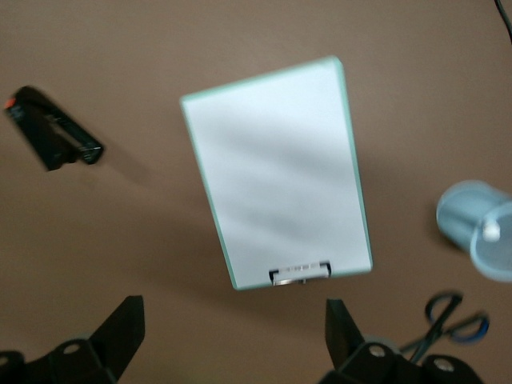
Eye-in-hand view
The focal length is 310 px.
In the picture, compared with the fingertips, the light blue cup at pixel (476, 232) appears higher.
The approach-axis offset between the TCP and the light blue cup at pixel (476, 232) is 17.4 cm.
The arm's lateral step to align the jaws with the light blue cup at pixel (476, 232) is 25.4 cm right.
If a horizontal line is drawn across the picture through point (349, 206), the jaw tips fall below it.
